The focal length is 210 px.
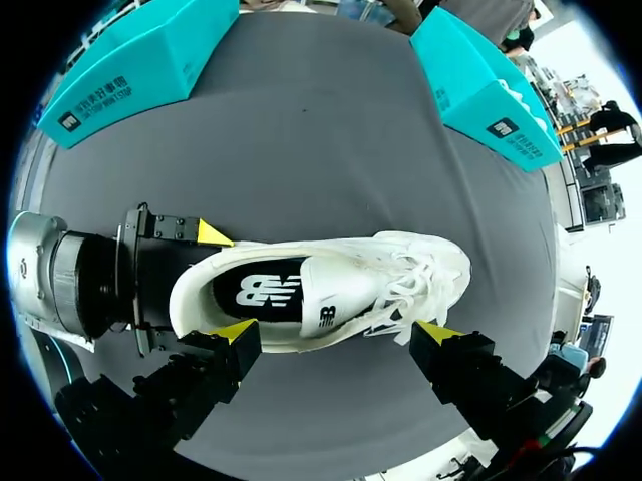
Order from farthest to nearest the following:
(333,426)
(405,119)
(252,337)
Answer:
(405,119), (333,426), (252,337)

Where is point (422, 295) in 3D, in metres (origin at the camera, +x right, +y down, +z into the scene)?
(0.079, 0.045, 0.180)

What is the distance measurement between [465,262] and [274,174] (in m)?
0.23

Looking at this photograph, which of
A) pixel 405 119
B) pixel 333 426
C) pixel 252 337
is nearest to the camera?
pixel 252 337

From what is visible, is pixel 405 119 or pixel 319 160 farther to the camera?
pixel 405 119

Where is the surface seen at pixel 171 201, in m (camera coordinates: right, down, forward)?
(-0.187, -0.050, 0.179)

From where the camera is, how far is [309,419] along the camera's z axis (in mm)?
204

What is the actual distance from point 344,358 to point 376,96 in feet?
1.18

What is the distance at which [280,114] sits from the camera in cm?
21.7

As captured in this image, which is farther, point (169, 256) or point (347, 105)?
point (347, 105)

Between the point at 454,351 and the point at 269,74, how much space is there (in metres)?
0.35

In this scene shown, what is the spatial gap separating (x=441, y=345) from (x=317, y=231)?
170 millimetres

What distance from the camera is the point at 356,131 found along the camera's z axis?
24.1 centimetres

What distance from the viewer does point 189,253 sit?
18.4 centimetres

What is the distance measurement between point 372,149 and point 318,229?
0.413 ft

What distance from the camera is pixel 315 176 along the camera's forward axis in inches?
8.84

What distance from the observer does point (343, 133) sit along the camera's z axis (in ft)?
0.78

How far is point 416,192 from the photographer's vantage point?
0.26 m

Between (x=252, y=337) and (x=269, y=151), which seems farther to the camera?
(x=269, y=151)

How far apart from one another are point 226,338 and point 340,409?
0.746ft

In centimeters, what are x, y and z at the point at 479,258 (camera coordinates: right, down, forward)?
(23.4, 1.9, 28.9)

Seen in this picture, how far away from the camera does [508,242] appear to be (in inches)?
12.55

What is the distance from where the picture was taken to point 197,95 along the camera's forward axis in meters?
0.19
